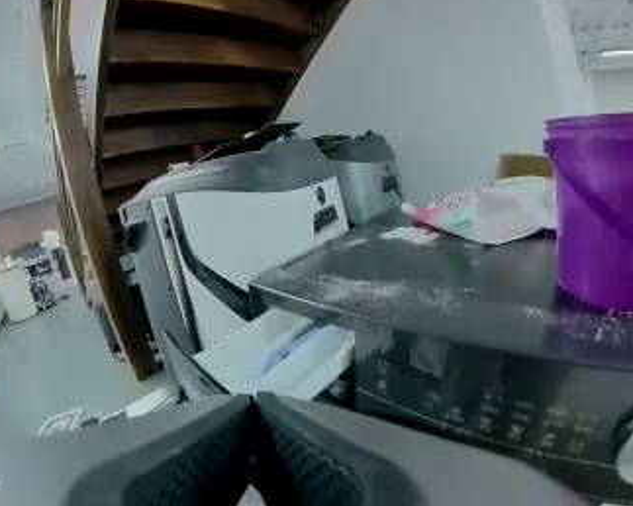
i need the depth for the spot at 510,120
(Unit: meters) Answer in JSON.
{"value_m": 1.19}
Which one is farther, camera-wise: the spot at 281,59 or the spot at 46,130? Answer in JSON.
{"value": "spot at 46,130"}
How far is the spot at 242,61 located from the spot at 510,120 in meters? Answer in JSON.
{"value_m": 1.33}
